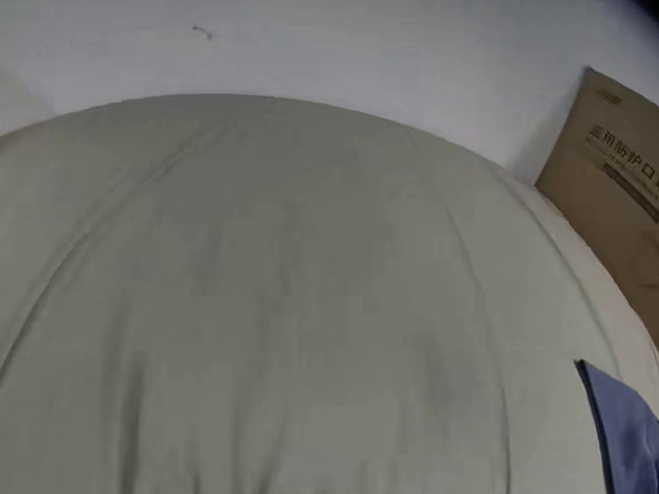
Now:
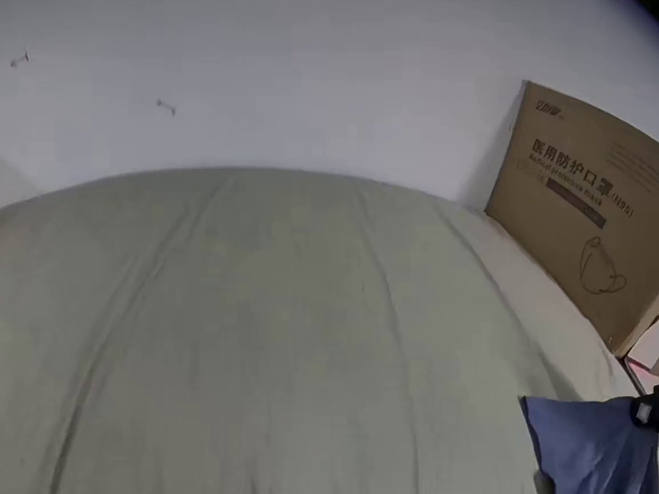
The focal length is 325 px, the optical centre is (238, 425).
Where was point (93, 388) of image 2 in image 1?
[69, 272]
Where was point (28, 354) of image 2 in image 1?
[4, 244]
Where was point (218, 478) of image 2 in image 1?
[223, 391]
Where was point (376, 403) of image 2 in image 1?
[445, 326]
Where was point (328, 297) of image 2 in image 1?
[381, 207]
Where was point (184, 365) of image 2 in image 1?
[192, 248]
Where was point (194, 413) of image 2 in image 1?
[198, 301]
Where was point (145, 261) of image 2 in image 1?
[160, 157]
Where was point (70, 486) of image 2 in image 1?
[12, 391]
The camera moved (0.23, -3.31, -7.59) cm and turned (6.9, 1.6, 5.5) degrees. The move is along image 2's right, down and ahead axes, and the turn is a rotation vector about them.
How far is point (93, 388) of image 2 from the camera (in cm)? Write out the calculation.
Same point in image 1: (69, 272)
Lens distortion: too large to triangulate
Estimated depth ≈ 25.6 cm
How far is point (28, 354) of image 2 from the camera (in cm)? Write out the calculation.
Same point in image 1: (4, 244)
Lens distortion: too large to triangulate
Estimated depth ≈ 27.8 cm
